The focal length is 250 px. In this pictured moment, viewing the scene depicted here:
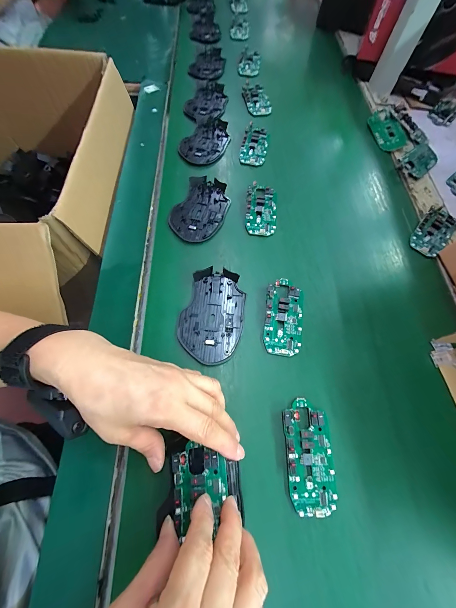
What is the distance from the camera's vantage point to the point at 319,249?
35.3cm

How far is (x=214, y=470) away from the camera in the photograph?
22.5 cm

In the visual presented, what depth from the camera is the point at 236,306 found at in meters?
0.311

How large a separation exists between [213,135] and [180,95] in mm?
127

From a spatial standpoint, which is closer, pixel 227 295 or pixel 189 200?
pixel 227 295

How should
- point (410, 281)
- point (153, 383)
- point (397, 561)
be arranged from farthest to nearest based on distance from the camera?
point (410, 281)
point (397, 561)
point (153, 383)

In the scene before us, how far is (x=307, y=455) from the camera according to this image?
243mm

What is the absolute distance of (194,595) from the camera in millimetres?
138

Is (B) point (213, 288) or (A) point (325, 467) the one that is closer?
(A) point (325, 467)

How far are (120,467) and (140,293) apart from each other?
185mm

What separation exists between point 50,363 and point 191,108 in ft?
1.574

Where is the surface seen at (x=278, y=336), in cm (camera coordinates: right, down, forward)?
(5.9, 3.9, 29.5)

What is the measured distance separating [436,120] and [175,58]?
1.694 feet

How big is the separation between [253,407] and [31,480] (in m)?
0.281

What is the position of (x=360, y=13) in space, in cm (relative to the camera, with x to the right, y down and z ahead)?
(29.6, -64.8, 55.7)

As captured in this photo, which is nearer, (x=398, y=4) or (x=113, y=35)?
(x=398, y=4)

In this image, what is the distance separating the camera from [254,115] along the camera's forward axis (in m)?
0.461

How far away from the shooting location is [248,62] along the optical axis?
0.511m

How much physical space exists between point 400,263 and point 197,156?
13.81 inches

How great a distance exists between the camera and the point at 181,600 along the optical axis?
13.3 centimetres

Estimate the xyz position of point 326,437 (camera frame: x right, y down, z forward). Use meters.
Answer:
(0.099, 0.135, 0.252)

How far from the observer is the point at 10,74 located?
0.371 meters

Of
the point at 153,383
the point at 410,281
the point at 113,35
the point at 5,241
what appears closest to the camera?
the point at 153,383
